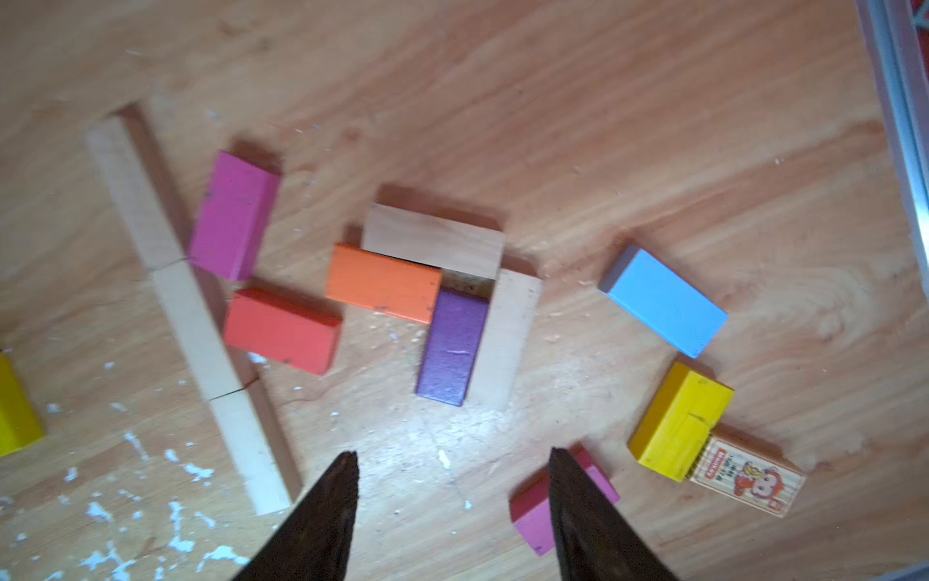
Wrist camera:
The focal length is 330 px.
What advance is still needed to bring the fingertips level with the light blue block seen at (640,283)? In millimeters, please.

About 95 millimeters.

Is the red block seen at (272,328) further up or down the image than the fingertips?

Up.

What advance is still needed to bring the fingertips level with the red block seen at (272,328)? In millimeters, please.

About 92 millimeters.

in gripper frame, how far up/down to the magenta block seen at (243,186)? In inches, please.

2.1 inches up.

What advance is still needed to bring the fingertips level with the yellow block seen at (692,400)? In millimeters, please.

About 75 millimeters.

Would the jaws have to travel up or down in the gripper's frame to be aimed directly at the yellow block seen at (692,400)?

Down.

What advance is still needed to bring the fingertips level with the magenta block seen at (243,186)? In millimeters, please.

About 114 millimeters.

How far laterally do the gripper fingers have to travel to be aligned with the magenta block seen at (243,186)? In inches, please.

4.5 inches left.

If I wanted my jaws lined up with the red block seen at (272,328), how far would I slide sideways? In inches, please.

4.2 inches left.

